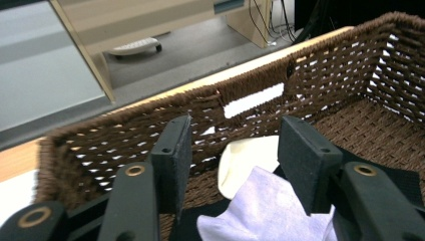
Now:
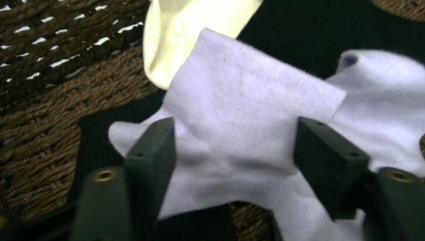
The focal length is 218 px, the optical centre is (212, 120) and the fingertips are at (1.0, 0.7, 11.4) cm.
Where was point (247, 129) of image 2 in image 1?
[280, 225]
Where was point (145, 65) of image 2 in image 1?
[219, 183]
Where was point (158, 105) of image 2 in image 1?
[225, 208]
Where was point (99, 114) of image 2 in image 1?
[186, 211]
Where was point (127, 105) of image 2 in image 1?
[203, 207]
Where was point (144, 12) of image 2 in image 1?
[220, 152]
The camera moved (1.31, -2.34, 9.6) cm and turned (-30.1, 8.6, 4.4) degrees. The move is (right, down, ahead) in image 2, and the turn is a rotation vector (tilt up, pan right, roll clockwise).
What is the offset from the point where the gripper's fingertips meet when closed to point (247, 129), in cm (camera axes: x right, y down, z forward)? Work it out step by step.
In image 1: (280, 225)
Lens distortion: small
Corrected for the turn = (280, 225) rotated by (30.1, -8.6, -4.4) degrees = (243, 98)
Parallax in y = 98 − 129 = -31 px
Pixels from centre = 98 − 120 = -22 px
Depth = (focal length × move down − pixels from centre × move ahead) / parallax = (218 × (-2.34) − (-22) × 9.6) / (-31) = (-510.12 − (-211.2)) / (-31) = -298.92 / (-31) = 9.6 cm
Right of the camera = (x − centre x) × depth / focal length = (247 − 212) × 9.6 / 218 = 1.5 cm
Down from the camera = (y − centre y) × depth / focal length = (129 − 120) × 9.6 / 218 = 0.4 cm
From the fingertips = (right, down, depth) − fingertips = (1.5, 0.4, 9.6) − (1.0, 0.7, 11.4) = (0.5, -0.3, -1.8) cm
Is that point where the fingertips would close? yes
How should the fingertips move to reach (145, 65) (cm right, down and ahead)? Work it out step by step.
In image 1: (219, 183)
Lens distortion: small
Corrected for the turn = (219, 183) rotated by (30.1, -8.6, -4.4) degrees = (186, 66)
Parallax in x = 186 − 145 = 41 px
Pixels from centre = 186 − 212 = -26 px
Depth = (focal length × move right − pixels from centre × move ahead) / parallax = (218 × 1.31 − (-26) × 9.6) / 41 = (285.58 − (-249.6)) / 41 = 535.18 / 41 = 13.1 cm
Right of the camera = (x − centre x) × depth / focal length = (145 − 212) × 13.1 / 218 = -4.0 cm
Down from the camera = (y − centre y) × depth / focal length = (65 − 120) × 13.1 / 218 = -3.3 cm
From the fingertips = (right, down, depth) − fingertips = (-4.0, -3.3, 13.1) − (1.0, 0.7, 11.4) = (-5.0, -4.0, 1.7) cm
Is that point where the fingertips would close? no
